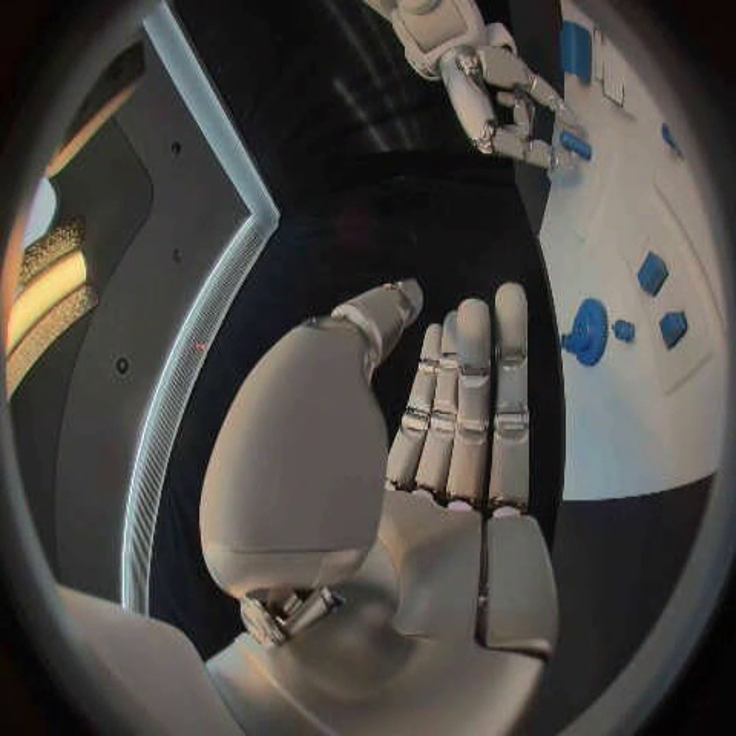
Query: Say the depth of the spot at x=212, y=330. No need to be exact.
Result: The camera is 114 cm from the spot at x=212, y=330.
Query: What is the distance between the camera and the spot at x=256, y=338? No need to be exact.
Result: That's 97 cm.
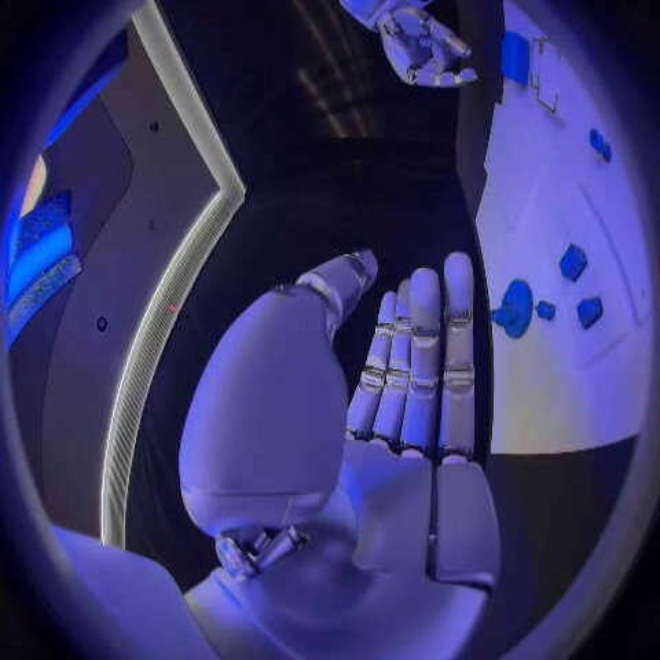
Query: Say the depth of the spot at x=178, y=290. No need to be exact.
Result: The camera is 107 cm from the spot at x=178, y=290.
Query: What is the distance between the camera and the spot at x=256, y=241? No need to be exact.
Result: That's 103 cm.
